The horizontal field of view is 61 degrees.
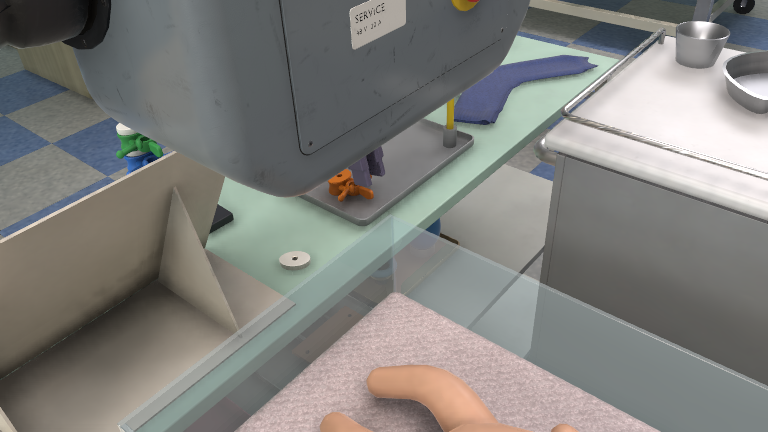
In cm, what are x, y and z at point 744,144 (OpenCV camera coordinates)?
(50.7, -10.0, 91.8)

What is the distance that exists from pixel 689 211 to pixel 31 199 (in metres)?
2.426

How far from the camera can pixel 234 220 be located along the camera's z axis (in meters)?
1.019

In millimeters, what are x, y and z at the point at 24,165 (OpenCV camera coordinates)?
(-1506, -212, 2737)

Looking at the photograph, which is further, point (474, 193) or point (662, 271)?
point (474, 193)

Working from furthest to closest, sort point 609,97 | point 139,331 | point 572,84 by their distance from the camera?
point 572,84
point 609,97
point 139,331

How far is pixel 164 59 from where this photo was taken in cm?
32.2

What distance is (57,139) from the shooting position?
2905mm

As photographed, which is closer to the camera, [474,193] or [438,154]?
[438,154]

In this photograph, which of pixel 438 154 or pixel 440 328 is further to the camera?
pixel 438 154

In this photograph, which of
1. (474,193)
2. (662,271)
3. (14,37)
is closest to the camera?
(14,37)

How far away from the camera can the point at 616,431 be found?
73.7 cm

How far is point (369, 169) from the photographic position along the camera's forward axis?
3.353 ft

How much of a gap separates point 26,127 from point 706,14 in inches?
114.55

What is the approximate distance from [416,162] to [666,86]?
0.428m

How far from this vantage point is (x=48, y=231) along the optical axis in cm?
60.6

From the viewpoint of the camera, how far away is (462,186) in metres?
1.068

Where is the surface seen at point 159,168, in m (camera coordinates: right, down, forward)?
(-0.231, -0.049, 0.672)

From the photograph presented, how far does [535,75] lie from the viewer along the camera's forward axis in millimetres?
1368

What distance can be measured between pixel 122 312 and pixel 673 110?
854 millimetres

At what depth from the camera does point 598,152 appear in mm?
923

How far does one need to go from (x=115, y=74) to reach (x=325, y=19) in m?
0.122

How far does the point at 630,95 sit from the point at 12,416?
3.178 feet
